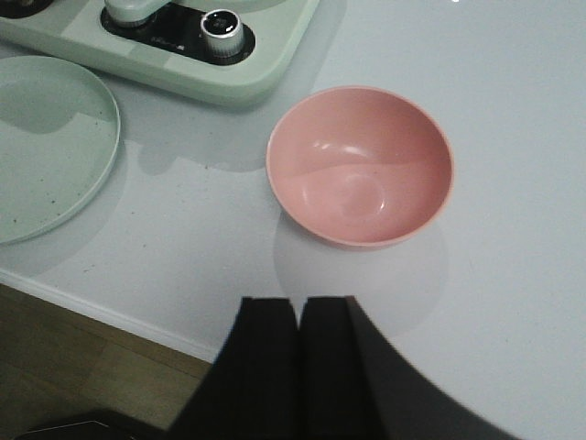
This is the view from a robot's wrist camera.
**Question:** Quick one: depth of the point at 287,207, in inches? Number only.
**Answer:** 12.1

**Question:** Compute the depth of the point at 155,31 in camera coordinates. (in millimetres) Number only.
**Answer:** 374

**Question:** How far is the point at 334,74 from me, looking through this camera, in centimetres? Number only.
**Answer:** 43.5

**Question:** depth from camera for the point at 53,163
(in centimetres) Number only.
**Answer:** 38.1

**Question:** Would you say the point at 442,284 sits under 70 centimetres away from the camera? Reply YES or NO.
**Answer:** YES

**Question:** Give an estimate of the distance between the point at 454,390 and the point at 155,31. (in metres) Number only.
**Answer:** 0.356

